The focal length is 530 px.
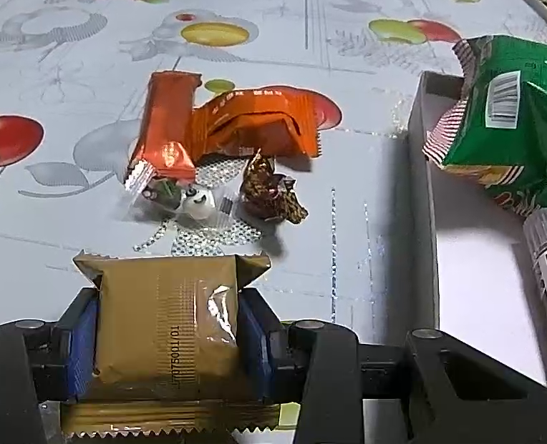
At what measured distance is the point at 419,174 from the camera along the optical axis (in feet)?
0.778

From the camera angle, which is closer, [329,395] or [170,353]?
[329,395]

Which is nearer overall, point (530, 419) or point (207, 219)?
point (530, 419)

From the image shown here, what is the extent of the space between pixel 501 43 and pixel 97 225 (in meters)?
0.218

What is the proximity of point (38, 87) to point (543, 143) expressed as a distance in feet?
0.977

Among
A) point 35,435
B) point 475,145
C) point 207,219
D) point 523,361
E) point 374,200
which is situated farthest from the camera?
point 374,200

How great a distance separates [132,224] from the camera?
0.230 m

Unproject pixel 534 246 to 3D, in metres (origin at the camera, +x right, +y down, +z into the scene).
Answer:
(0.117, 0.013, 0.218)

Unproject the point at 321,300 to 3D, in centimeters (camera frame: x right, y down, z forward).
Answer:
(1.9, 3.1, 20.8)

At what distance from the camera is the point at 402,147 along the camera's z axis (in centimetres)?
29.9

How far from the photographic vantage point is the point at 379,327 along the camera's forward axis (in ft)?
0.656

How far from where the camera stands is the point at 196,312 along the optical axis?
5.04 inches

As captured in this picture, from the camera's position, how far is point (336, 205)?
9.99 inches

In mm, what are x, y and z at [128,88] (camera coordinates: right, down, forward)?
(-91, -85, 323)

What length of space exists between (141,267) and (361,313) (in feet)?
0.330

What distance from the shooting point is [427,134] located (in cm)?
23.4

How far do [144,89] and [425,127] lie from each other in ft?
0.592

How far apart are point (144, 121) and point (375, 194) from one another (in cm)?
13.0

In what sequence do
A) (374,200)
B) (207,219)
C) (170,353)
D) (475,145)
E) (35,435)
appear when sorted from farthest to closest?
1. (374,200)
2. (207,219)
3. (475,145)
4. (170,353)
5. (35,435)

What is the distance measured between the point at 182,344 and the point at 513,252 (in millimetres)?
176

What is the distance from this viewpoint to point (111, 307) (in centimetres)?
12.6

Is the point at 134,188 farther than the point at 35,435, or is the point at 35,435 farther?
the point at 134,188

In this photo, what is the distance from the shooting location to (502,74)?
22.5 cm
